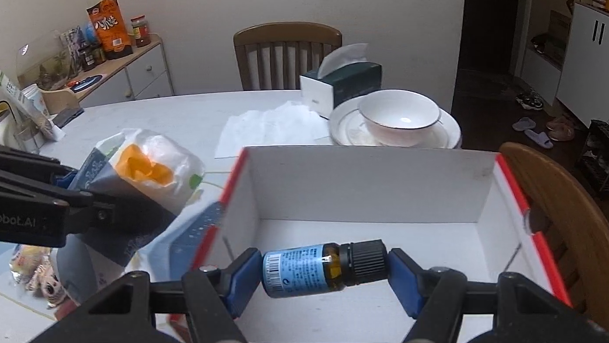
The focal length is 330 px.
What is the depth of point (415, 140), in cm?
42.4
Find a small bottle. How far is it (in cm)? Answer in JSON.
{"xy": [329, 267], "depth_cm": 13.9}
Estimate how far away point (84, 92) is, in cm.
80.1
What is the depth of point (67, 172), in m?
0.16
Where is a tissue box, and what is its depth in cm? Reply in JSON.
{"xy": [356, 79], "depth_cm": 58.7}
